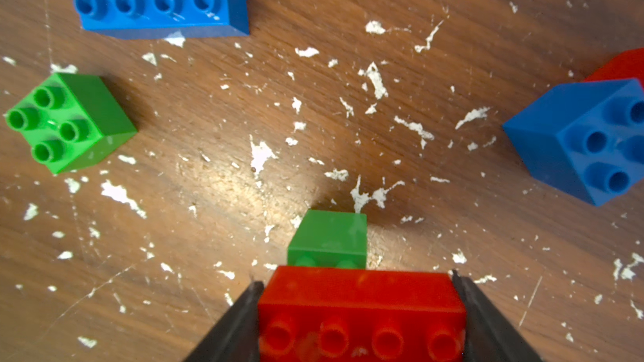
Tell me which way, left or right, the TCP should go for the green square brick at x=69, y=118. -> left
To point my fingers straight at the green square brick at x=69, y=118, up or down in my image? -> up
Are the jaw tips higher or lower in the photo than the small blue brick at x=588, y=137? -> lower
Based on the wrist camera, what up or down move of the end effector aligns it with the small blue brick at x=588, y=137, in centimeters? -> up by 5.1
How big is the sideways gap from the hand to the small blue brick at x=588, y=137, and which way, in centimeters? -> right by 7.9
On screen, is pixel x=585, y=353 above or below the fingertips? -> below
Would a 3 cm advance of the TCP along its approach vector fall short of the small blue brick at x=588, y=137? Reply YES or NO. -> NO
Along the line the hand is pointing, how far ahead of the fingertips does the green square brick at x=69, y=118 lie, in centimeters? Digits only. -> 4.6
